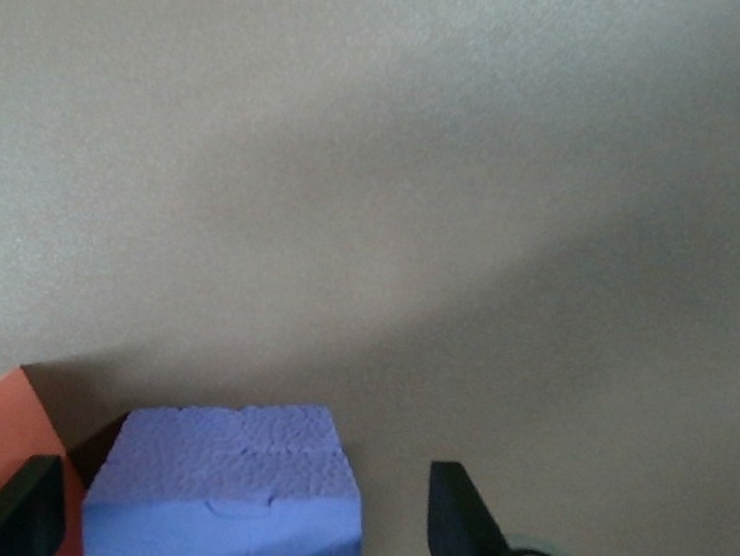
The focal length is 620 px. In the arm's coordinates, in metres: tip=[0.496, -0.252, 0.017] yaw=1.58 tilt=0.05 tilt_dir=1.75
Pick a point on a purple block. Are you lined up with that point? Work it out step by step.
Purple block: at (222, 511)
Going straight down, the gripper lands at: (246, 493)
Error right in the picture ~ -0.004 m
Error up in the picture ~ 0.012 m, after correcting for the viewing angle (in raw pixels, the point is below the landing spot)
Picture right, in the arm's axes = (cos(yaw), sin(yaw)) = (cos(1.58), sin(1.58)) = (-0.009, 1.000)
Picture up, in the arm's axes = (-sin(yaw), cos(yaw)) = (-1.000, -0.009)
Move = error right * picture right + error up * picture up = -0.004 * (-0.009, 1.000) + 0.012 * (-1.000, -0.009) = (-0.012, -0.004) m
Target = tip + move = (0.496, -0.252) + (-0.012, -0.004) = (0.484, -0.256) m
Length of the move = sqrt((-0.012)**2 + (-0.004)**2) = 0.013 m
Lined up (within 0.02 m)? 0.013 < 0.02, so yes
